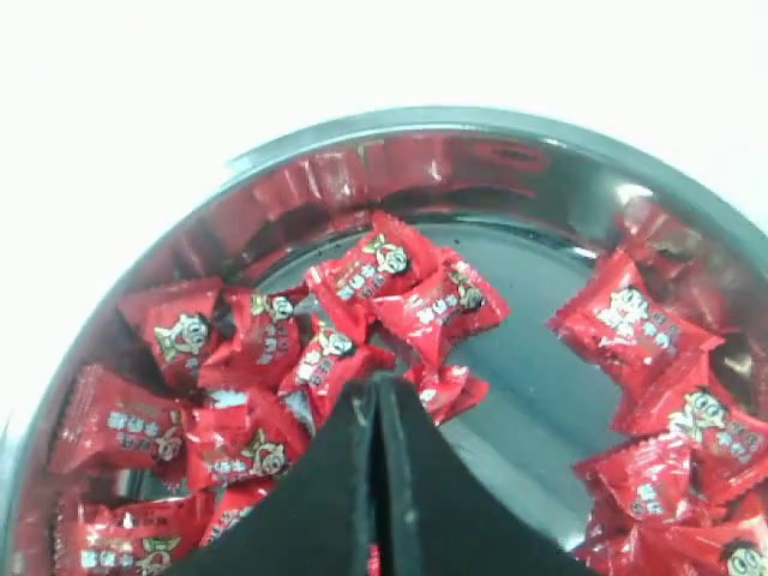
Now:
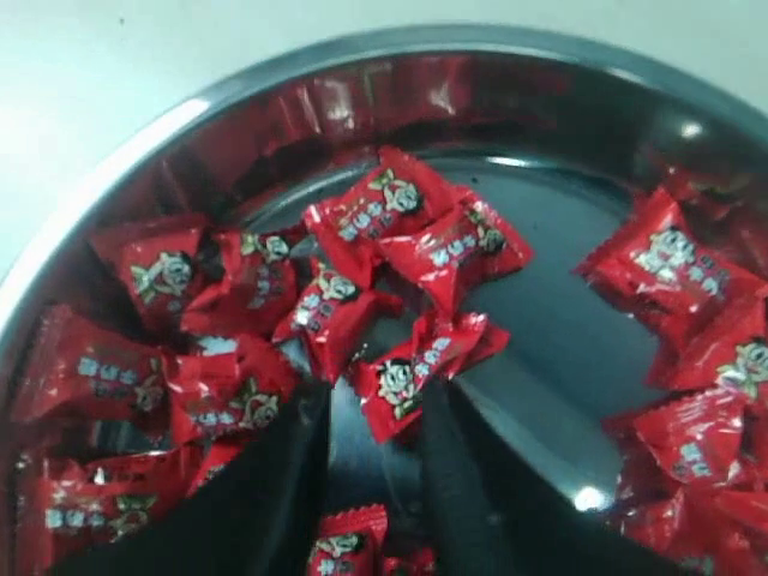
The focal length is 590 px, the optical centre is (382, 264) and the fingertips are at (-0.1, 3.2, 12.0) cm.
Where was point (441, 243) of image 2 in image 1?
[426, 302]
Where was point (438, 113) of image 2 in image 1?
[425, 182]
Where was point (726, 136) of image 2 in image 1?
[675, 204]
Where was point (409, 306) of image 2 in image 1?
[400, 360]
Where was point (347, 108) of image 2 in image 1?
[344, 177]
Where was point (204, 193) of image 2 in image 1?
[218, 258]
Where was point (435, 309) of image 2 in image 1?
[422, 362]
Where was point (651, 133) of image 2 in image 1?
[610, 201]
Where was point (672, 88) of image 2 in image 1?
[625, 162]
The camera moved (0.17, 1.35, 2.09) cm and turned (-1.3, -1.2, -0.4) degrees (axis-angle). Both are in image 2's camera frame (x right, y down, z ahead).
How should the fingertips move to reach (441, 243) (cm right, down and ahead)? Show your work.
Same point in image 1: (426, 302)
Lens distortion: small
Corrected for the turn = (426, 302) rotated by (1.3, 1.2, 0.4) degrees = (438, 289)
Parallax in y = 289 - 243 = 46 px
Pixels from centre = 289 - 264 = 25 px
Depth = (focal length * move down - pixels from centre * move ahead) / parallax = (590 * 1.35 - 25 * 2.09) / 46 = (796.5 - 52.25) / 46 = 744.25 / 46 = 16.2 cm
Right of the camera = (x - centre x) * depth / focal length = (441 - 382) * 16.2 / 590 = 1.6 cm
Down from the camera = (y - centre y) * depth / focal length = (243 - 264) * 16.2 / 590 = -0.6 cm
Offset = (right, down, depth) - fingertips = (1.6, -0.6, 16.2) - (-0.1, 3.2, 12.0) = (1.7, -3.8, 4.2) cm
Would the fingertips close on that exact spot? no
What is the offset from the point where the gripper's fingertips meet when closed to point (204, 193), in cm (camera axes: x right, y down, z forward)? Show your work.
Same point in image 1: (218, 258)
Lens distortion: small
Corrected for the turn = (218, 258) rotated by (1.3, 1.2, 0.4) degrees = (231, 244)
Parallax in y = 244 - 193 = 51 px
Pixels from centre = 244 - 264 = -20 px
Depth = (focal length * move down - pixels from centre * move ahead) / parallax = (590 * 1.35 - (-20) * 2.09) / 51 = (796.5 - (-41.8)) / 51 = 838.3 / 51 = 16.4 cm
Right of the camera = (x - centre x) * depth / focal length = (204 - 382) * 16.4 / 590 = -4.9 cm
Down from the camera = (y - centre y) * depth / focal length = (193 - 264) * 16.4 / 590 = -2.0 cm
Offset = (right, down, depth) - fingertips = (-4.9, -2.0, 16.4) - (-0.1, 3.2, 12.0) = (-4.8, -5.2, 4.4) cm
Would the fingertips close on that exact spot? no
